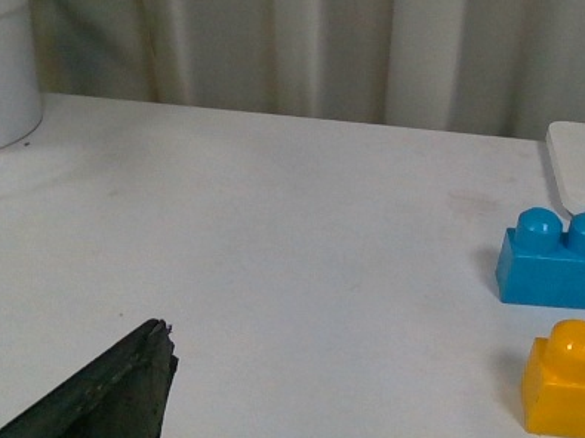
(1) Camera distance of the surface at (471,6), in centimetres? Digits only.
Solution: 57.0
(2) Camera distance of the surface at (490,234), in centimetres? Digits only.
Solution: 42.9
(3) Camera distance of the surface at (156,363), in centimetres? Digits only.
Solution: 9.4
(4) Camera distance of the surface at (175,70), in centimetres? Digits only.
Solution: 66.1
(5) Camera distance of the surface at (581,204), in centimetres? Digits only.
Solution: 43.1
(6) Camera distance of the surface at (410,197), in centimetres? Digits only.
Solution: 47.4
